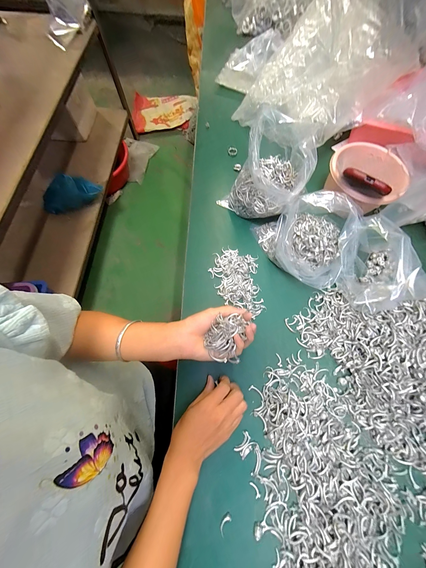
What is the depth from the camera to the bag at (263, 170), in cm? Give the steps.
Opposite edges: (291, 118), (246, 219)
True size across the view ≈ 21.2 cm
Size in pixels = √((291 − 246)² + (219 − 118)²) = 111 px
Focal length ≈ 210 px
Distance = focal length × true size / size in pixels = 210 × 21.2 / 111 = 40.1 cm
